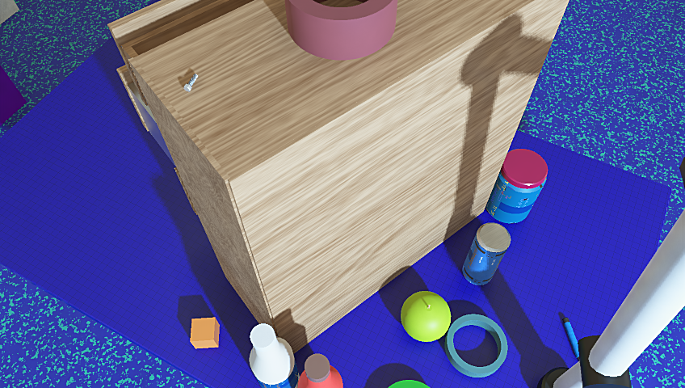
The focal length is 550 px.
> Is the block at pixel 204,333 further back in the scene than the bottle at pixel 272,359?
yes
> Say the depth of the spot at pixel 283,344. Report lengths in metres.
0.733
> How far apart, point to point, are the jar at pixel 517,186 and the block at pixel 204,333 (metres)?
0.567
